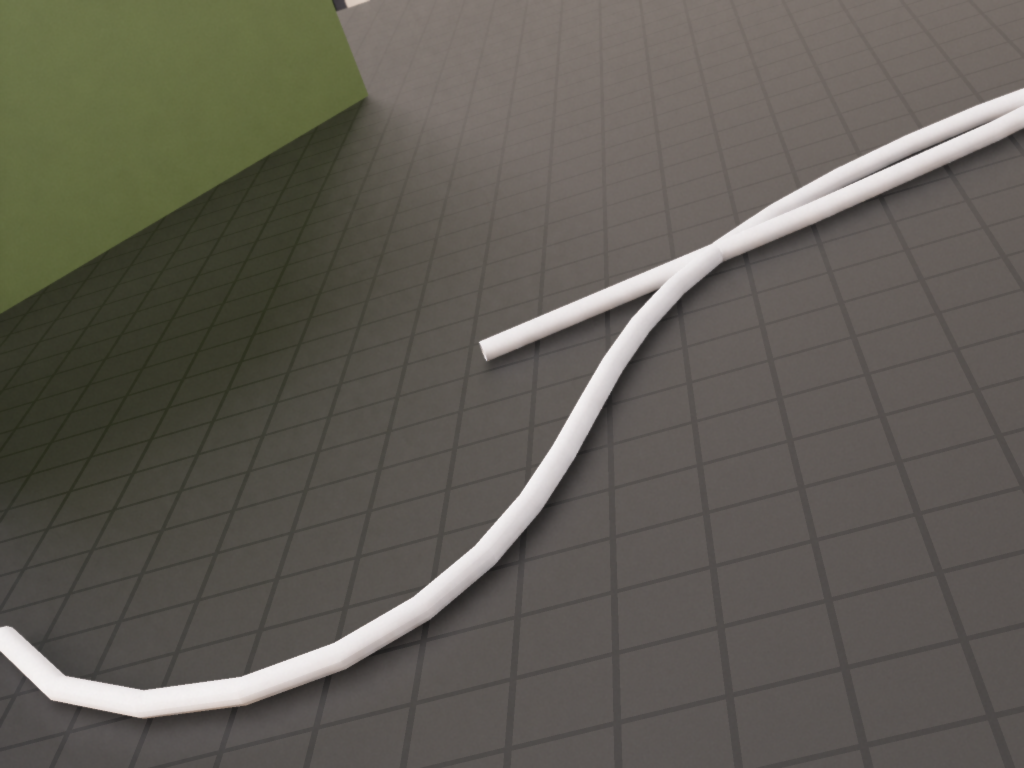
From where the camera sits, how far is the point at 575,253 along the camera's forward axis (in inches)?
12.13

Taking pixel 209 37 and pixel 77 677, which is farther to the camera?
pixel 209 37

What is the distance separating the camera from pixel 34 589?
25.5 cm

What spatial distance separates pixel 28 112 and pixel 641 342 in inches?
8.80

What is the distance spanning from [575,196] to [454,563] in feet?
0.48

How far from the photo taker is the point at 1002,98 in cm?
29.4

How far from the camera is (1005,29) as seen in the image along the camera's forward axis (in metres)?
0.34

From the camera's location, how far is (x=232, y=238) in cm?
39.9

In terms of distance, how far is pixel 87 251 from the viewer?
0.43 meters

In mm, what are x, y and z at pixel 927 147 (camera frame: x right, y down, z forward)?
(79, -45, 295)

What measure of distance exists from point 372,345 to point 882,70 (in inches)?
5.25

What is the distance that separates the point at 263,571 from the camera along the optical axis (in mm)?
234

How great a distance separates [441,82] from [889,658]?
33.4cm

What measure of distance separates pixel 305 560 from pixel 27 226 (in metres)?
0.22

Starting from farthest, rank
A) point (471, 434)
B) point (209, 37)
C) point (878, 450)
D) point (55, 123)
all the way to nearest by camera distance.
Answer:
point (209, 37), point (55, 123), point (471, 434), point (878, 450)

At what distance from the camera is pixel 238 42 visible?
0.46m

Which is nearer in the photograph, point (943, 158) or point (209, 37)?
point (943, 158)

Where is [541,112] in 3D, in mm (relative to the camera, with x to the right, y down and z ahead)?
(8, -71, 407)

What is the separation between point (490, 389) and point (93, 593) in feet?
0.24

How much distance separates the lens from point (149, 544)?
0.26 meters

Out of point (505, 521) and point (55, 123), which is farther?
point (55, 123)

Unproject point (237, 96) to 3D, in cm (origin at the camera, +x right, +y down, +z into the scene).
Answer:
(-8.1, -8.5, 45.6)

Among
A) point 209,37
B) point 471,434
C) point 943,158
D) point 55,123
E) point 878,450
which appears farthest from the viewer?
point 209,37
